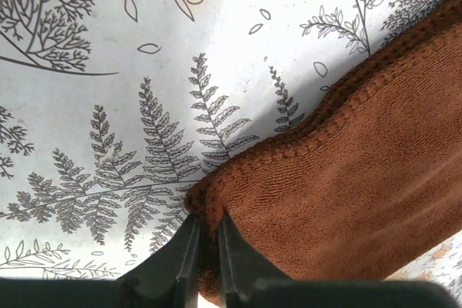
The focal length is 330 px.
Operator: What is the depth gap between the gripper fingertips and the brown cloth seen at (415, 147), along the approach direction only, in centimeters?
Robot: 3.2 cm
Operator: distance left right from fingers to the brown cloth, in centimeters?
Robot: right by 9.9 cm
